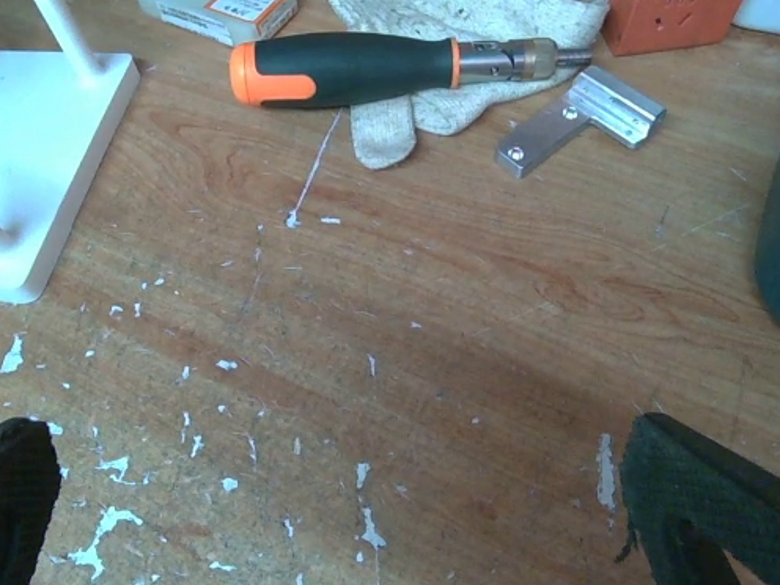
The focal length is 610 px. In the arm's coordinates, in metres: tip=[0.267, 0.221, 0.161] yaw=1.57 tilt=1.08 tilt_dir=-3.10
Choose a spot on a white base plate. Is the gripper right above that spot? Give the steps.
White base plate: pixel (21, 134)
Spot straight below the gripper: (376, 565)
Offset right in the picture ≈ -0.187 m
Offset up in the picture ≈ 0.207 m
Picture right, in the arm's axes = (cos(yaw), sin(yaw)) = (cos(1.57), sin(1.57)) = (0.001, 1.000)
Picture up, in the arm's axes = (-sin(yaw), cos(yaw)) = (-1.000, 0.001)
Move = offset right * picture right + offset up * picture up = -0.187 * (0.001, 1.000) + 0.207 * (-1.000, 0.001) = (-0.207, -0.187) m
New position = tip + move = (0.267, 0.221) + (-0.207, -0.187) = (0.060, 0.034) m
Length of the move = sqrt((-0.207)^2 + (-0.187)^2) = 0.279 m
Lined up (within 0.02 m)? 0.279 >= 0.02, so no
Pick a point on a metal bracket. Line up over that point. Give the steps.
Metal bracket: pixel (601, 103)
Spot straight below the gripper: (376, 565)
Offset right in the picture ≈ 0.120 m
Offset up in the picture ≈ 0.204 m
Picture right, in the arm's axes = (cos(yaw), sin(yaw)) = (cos(1.57), sin(1.57)) = (0.001, 1.000)
Picture up, in the arm's axes = (-sin(yaw), cos(yaw)) = (-1.000, 0.001)
Move = offset right * picture right + offset up * picture up = 0.120 * (0.001, 1.000) + 0.204 * (-1.000, 0.001) = (-0.204, 0.120) m
New position = tip + move = (0.267, 0.221) + (-0.204, 0.120) = (0.063, 0.341) m
Length of the move = sqrt((-0.204)^2 + 0.120^2) = 0.237 m
Already lined up (within 0.02 m)? 0.237 >= 0.02, so no
